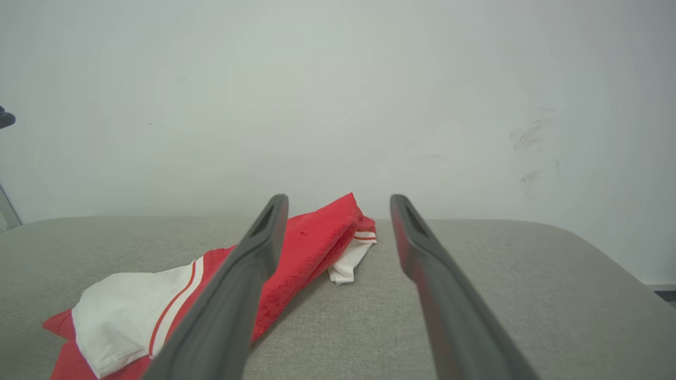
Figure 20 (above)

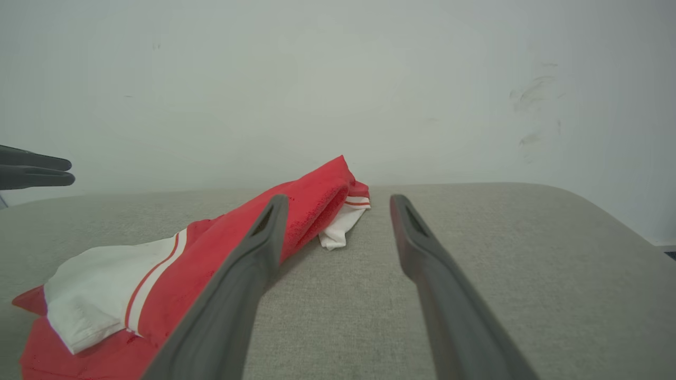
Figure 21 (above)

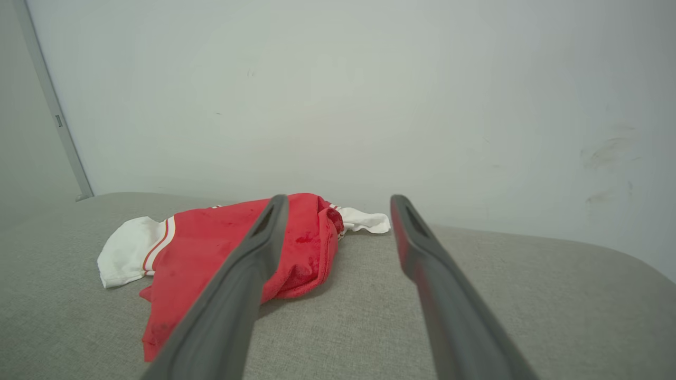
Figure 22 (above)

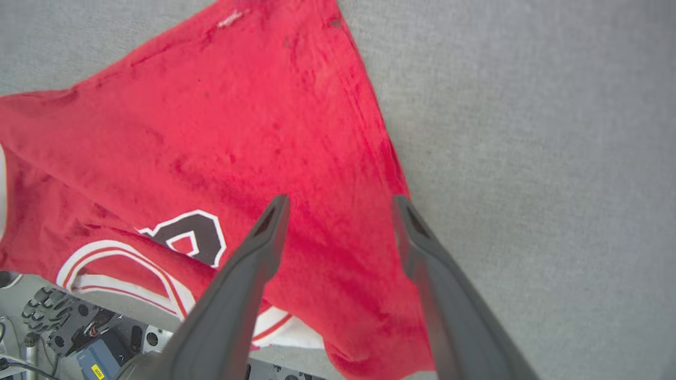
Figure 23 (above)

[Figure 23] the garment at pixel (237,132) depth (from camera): 19 centimetres
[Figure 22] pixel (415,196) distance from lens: 59 centimetres
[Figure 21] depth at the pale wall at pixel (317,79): 50 centimetres
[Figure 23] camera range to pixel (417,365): 19 centimetres
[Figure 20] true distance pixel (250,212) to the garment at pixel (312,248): 40 centimetres
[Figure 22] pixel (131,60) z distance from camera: 65 centimetres
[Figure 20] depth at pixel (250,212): 64 centimetres
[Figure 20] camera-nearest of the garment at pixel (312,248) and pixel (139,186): the garment at pixel (312,248)
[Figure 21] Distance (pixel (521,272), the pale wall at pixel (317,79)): 45 centimetres
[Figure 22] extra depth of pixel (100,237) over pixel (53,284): 10 centimetres
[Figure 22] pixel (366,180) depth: 60 centimetres
